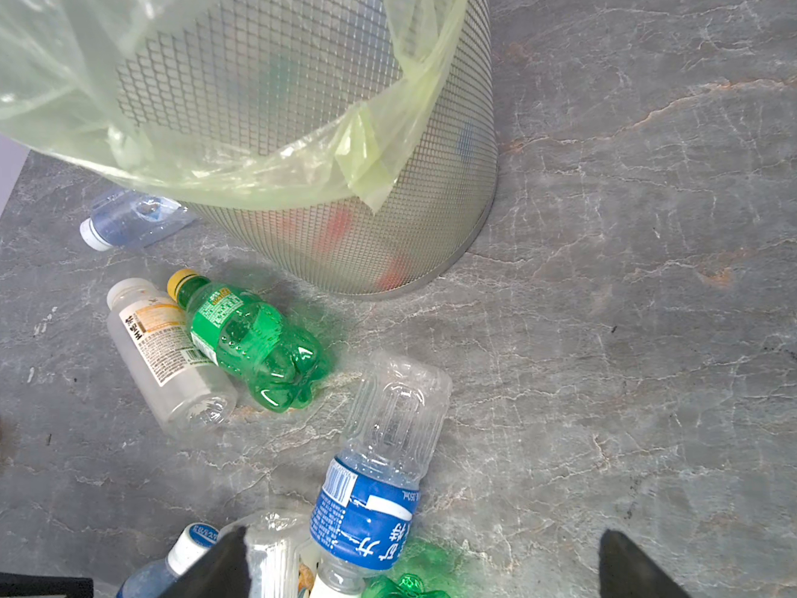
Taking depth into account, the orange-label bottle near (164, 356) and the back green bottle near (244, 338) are 7.6 centimeters apart.
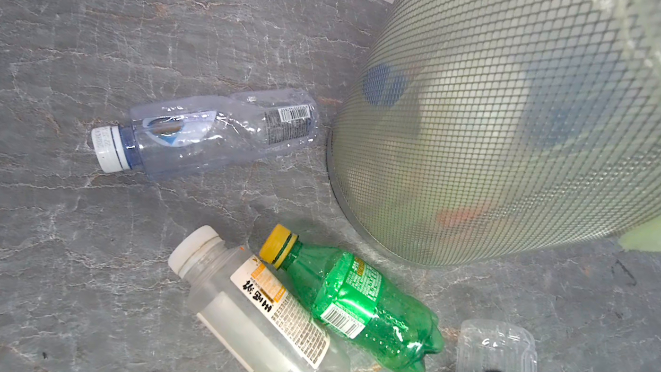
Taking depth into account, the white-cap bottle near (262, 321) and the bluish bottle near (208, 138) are 13.8 centimeters apart.
